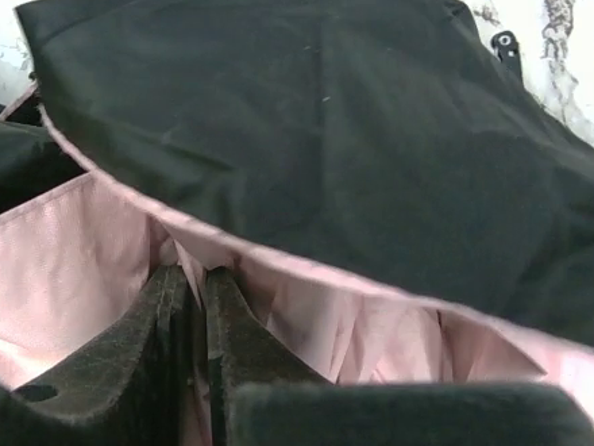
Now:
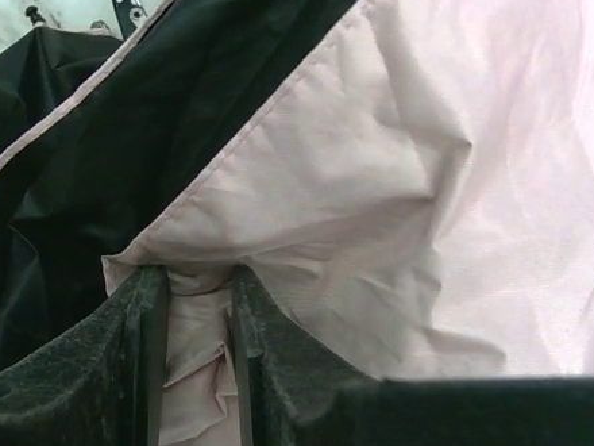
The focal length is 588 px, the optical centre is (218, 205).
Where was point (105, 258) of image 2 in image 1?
moved
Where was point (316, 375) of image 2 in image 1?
on the gripper
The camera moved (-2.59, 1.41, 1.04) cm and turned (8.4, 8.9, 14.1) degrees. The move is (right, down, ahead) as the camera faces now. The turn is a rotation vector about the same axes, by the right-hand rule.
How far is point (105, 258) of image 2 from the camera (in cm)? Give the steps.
In image 1: it moved, so can't triangulate
Estimated depth ≈ 12.5 cm
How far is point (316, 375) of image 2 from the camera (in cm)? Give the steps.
In image 1: it moves with the camera, so can't triangulate
Estimated depth ≈ 7.9 cm
